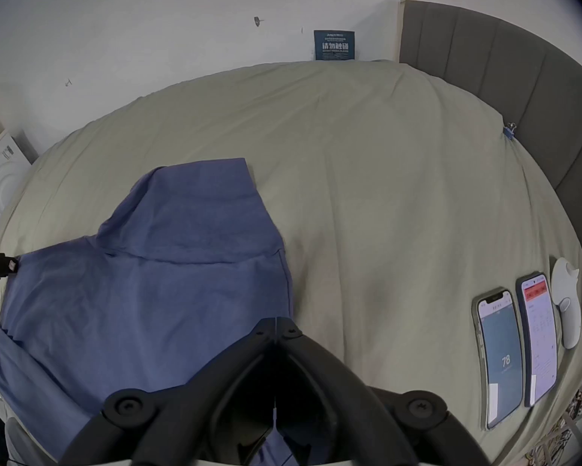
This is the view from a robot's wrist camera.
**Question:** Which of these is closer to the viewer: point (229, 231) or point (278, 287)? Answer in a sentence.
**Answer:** Looking at point (229, 231) and point (278, 287), the camera sits closer to point (278, 287).

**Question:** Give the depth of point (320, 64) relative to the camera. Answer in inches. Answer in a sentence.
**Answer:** Point (320, 64) appears at a camera distance of 21.5 inches.

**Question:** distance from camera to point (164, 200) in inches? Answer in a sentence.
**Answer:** The picture puts point (164, 200) at a depth of 9.1 inches.

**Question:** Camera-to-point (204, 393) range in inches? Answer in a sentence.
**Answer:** Judging by eye, point (204, 393) is 1.9 inches from the camera.

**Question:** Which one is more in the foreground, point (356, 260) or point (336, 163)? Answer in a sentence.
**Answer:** For point (356, 260) versus point (336, 163), closer to the camera is point (356, 260).

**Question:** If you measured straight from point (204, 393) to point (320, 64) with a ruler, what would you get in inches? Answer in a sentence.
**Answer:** A string stretched from point (204, 393) to point (320, 64) would measure 30.9 inches.

